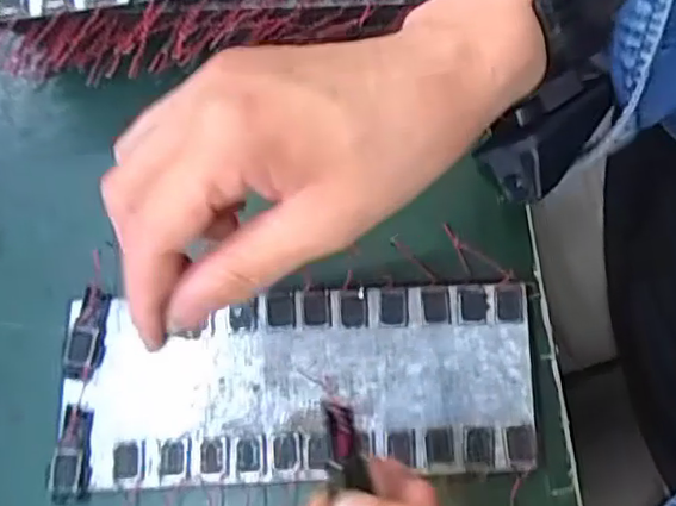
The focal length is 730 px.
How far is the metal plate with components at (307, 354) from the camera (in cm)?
31.8
